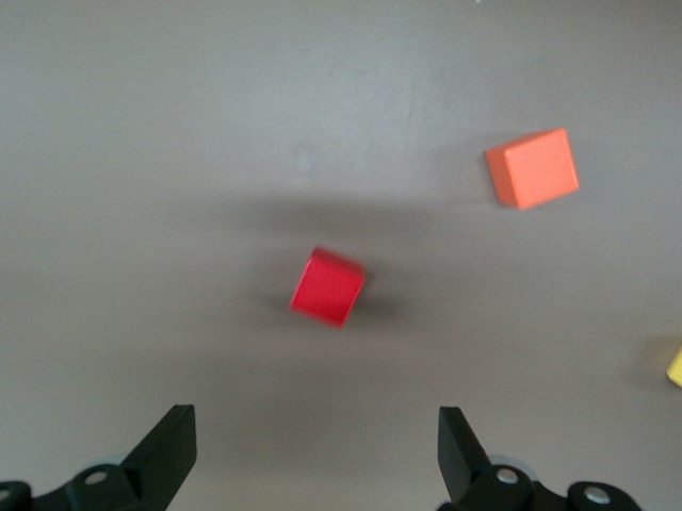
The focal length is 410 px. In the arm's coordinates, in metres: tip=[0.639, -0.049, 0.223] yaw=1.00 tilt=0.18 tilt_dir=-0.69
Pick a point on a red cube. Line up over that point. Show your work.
Red cube: at (333, 279)
Going straight down, the gripper lands at: (336, 276)
Gap right in the image ~ -0.003 m
Gap up in the image ~ -0.003 m
Image right, in the arm's axes = (cos(yaw), sin(yaw)) = (cos(1.00), sin(1.00)) = (0.540, 0.841)
Image up, in the arm's axes = (-sin(yaw), cos(yaw)) = (-0.841, 0.540)
Move = gap right * image right + gap up * image up = -0.003 * (0.540, 0.841) + (-0.003) * (-0.841, 0.540) = (0.001, -0.004) m
Goal = tip + move = (0.639, -0.049) + (0.001, -0.004) = (0.640, -0.053) m
Length of the move = sqrt(0.001**2 + (-0.004)**2) = 0.004 m
Lined up to begin with (within 0.02 m)? 0.004 < 0.02, so yes
